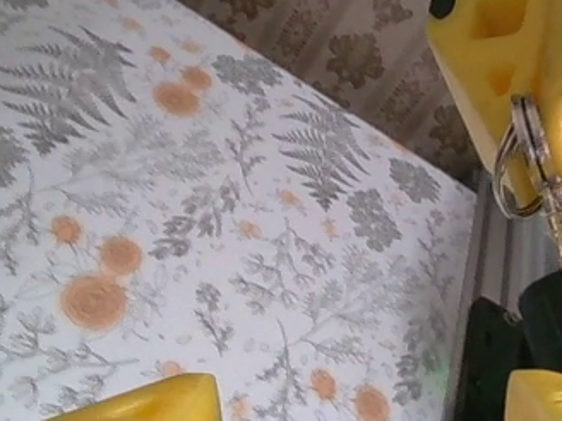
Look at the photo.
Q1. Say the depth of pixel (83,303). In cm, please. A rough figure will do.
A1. 43 centimetres

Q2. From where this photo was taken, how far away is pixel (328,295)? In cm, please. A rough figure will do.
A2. 53 centimetres

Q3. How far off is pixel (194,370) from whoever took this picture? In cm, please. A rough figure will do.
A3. 44 centimetres

